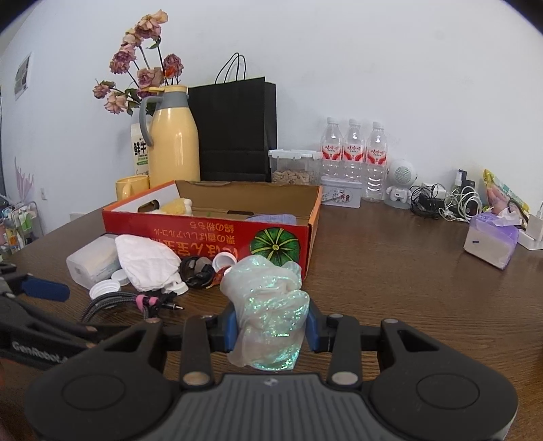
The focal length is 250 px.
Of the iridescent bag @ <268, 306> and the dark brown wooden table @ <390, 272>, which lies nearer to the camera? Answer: The iridescent bag
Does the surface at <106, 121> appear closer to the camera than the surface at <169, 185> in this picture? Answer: No
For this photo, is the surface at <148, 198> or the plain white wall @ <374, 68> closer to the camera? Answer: The surface at <148, 198>
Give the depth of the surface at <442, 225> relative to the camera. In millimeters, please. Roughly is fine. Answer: Approx. 506 mm
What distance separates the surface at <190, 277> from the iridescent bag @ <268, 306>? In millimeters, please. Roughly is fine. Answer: Approx. 188 mm
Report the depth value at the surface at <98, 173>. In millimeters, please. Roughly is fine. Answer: Approx. 950 mm
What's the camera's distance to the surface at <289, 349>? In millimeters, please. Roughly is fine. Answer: Approx. 116 mm
